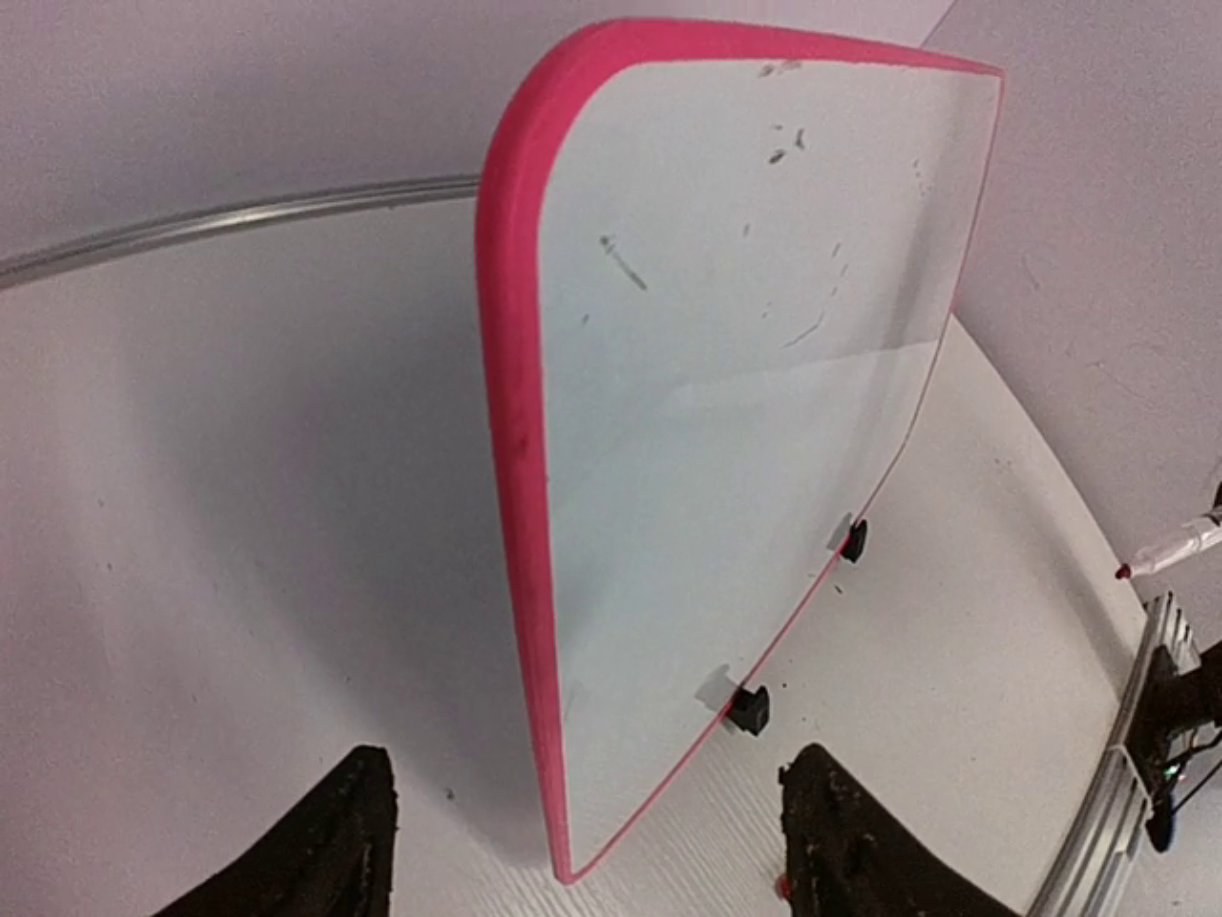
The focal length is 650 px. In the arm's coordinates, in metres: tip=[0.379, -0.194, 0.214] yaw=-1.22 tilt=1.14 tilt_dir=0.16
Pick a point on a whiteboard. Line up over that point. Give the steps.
Whiteboard: at (728, 211)
Where the gripper would land: (420, 830)
Error right in the image ≈ 0.002 m
Error up in the image ≈ 0.075 m
Image right, in the arm's axes = (cos(yaw), sin(yaw)) = (cos(-1.22), sin(-1.22)) = (0.344, -0.939)
Image up, in the arm's axes = (-sin(yaw), cos(yaw)) = (0.939, 0.344)
Move = error right * image right + error up * image up = 0.002 * (0.344, -0.939) + 0.075 * (0.939, 0.344) = (0.071, 0.024) m
New position = tip + move = (0.379, -0.194) + (0.071, 0.024) = (0.450, -0.170) m
Distance to move = sqrt(0.071^2 + 0.024^2) = 0.075 m
Already lined up (within 0.02 m)? 0.075 >= 0.02, so no
